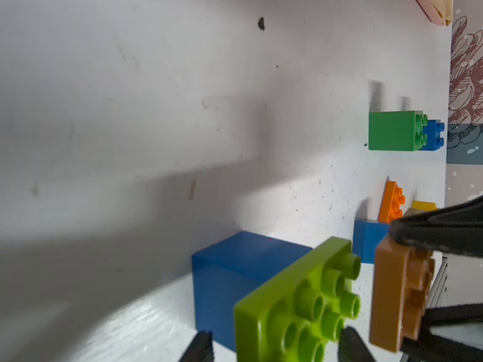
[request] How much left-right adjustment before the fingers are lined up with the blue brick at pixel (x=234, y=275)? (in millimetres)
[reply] Just about 14 millimetres to the left.
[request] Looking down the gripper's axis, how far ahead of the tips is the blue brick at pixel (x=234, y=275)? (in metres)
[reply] I'd say 0.022 metres.
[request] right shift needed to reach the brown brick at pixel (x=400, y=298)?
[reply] yes
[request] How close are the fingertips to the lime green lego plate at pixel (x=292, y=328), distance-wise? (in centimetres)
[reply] I estimate 1.0 centimetres.
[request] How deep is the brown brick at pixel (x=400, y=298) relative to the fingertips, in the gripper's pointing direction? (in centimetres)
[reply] Looks like 1.3 centimetres.
